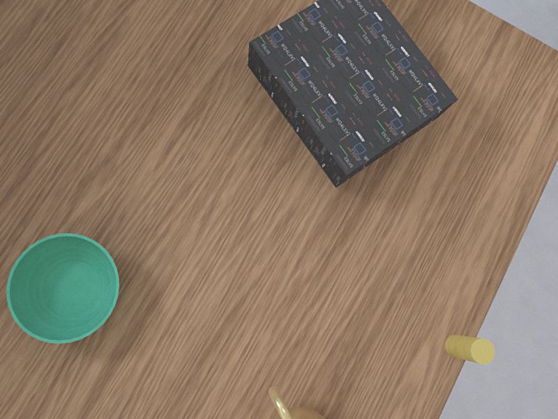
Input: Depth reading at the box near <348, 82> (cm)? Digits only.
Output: 57.1
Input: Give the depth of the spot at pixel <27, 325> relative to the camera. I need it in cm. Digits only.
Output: 52.0
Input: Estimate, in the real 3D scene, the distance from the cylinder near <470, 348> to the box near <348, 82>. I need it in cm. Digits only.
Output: 31.5
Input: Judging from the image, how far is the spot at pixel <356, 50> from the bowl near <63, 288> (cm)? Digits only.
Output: 42.3
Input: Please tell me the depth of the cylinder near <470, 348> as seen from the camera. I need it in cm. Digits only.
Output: 52.4
